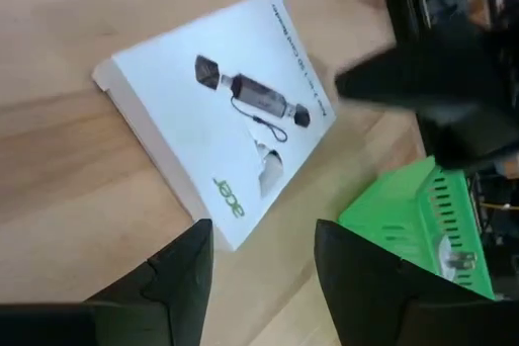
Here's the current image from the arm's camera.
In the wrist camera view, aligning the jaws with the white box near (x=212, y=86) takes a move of 21 millimeters left and 45 millimeters up.
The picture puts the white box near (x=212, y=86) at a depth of 133 millimeters.
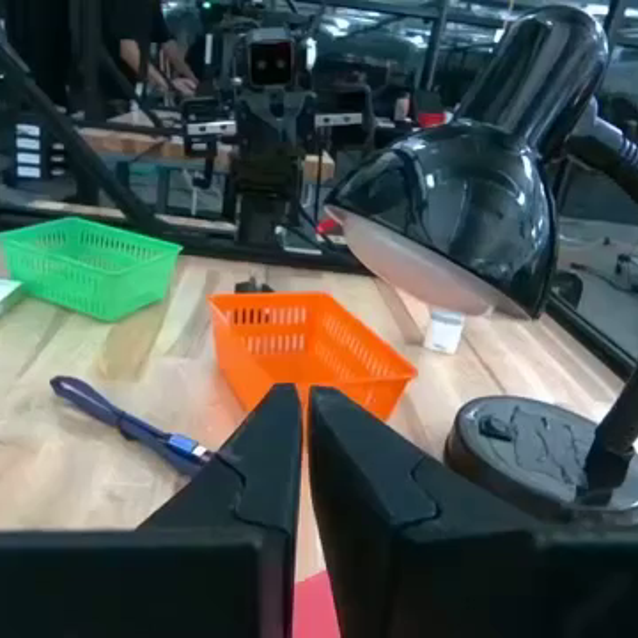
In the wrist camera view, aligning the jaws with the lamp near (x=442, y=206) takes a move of 77 millimeters right and 8 millimeters up.
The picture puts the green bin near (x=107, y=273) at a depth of 506 millimeters.
